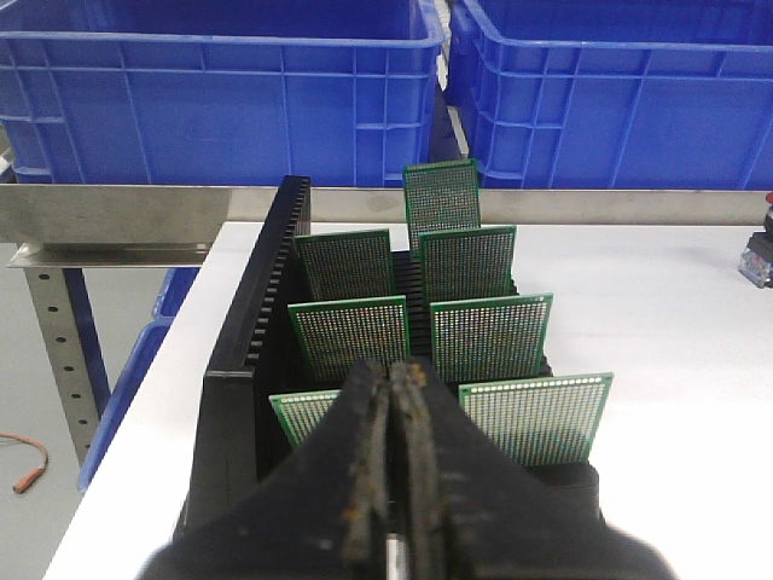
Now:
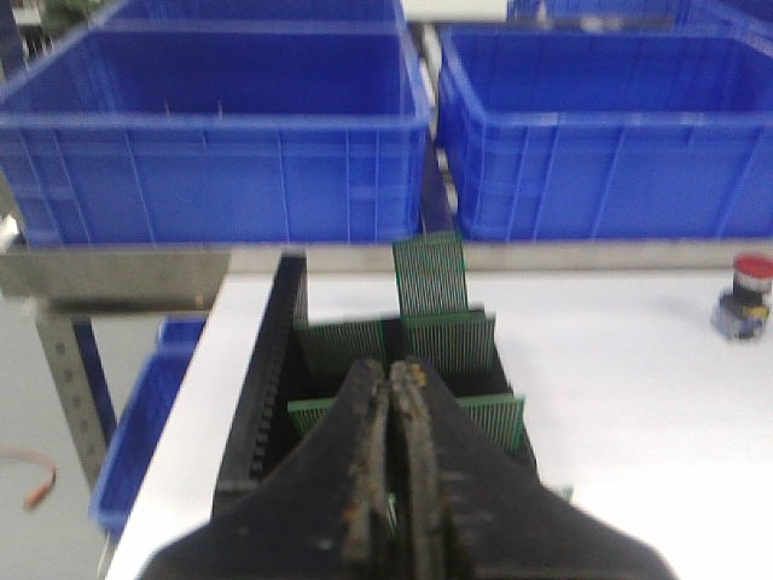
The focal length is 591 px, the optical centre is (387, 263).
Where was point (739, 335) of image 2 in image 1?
[768, 281]
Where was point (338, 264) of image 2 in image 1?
[343, 208]
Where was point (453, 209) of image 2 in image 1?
[464, 154]
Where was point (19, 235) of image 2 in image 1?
[10, 173]
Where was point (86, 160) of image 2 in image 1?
[79, 84]
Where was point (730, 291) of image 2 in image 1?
[761, 231]
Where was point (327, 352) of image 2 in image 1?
[331, 267]
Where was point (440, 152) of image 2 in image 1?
[451, 110]
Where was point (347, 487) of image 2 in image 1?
on the gripper
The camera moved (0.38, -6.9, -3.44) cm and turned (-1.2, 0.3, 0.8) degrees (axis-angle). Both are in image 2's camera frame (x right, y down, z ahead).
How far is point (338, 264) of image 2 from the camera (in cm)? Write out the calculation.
Match in image 1: (343, 208)
Lens distortion: small
With the camera's turn undone = (343, 208) rotated by (1.2, -0.3, -0.8) degrees = (339, 196)
Shift in y = 196 − 264 = -68 px
Pixels from centre = 196 − 263 = -67 px
Depth = (focal length × move down − pixels from centre × move ahead) / shift = (591 × (-6.9) − (-67) × (-3.44)) / (-68) = (-4077.9 − 230.48) / (-68) = -4308.38 / (-68) = 63.4 cm
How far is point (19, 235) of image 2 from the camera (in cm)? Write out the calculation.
Match in image 1: (10, 173)
Lens distortion: small
With the camera's turn undone = (10, 173) rotated by (1.2, -0.3, -0.8) degrees = (3, 165)
Shift in y = 165 − 235 = -70 px
Pixels from centre = 165 − 263 = -98 px
Depth = (focal length × move down − pixels from centre × move ahead) / shift = (591 × (-6.9) − (-98) × (-3.44)) / (-70) = (-4077.9 − 337.12) / (-70) = -4415.02 / (-70) = 63.1 cm
